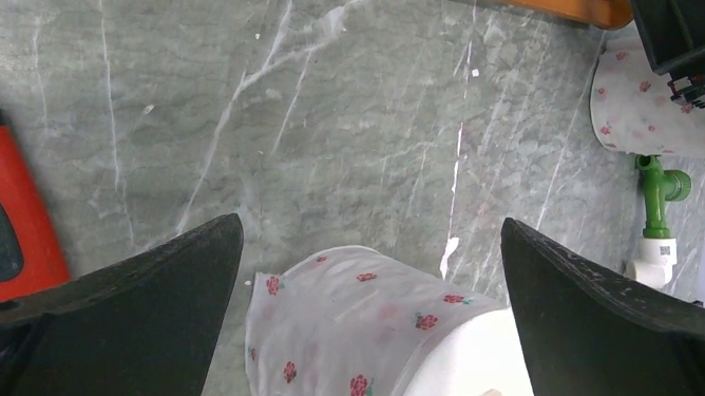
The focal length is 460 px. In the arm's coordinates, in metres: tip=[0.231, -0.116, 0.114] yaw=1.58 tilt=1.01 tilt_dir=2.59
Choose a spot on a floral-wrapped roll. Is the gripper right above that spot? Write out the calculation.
Floral-wrapped roll: pixel (364, 339)
Going straight down, the gripper lands at: (240, 192)
Gap right in the image: about 0.019 m
Gap up in the image: about -0.053 m
Image right, in the arm's axes = (cos(yaw), sin(yaw)) = (cos(1.58), sin(1.58)) = (-0.009, 1.000)
Image up, in the arm's axes = (-sin(yaw), cos(yaw)) = (-1.000, -0.009)
Move = gap right * image right + gap up * image up = 0.019 * (-0.009, 1.000) + (-0.053) * (-1.000, -0.009) = (0.053, 0.019) m
Target = tip + move = (0.231, -0.116) + (0.053, 0.019) = (0.284, -0.097) m
Distance to move = sqrt(0.053^2 + 0.019^2) = 0.056 m
Lined up (within 0.02 m)? 0.056 >= 0.02, so no
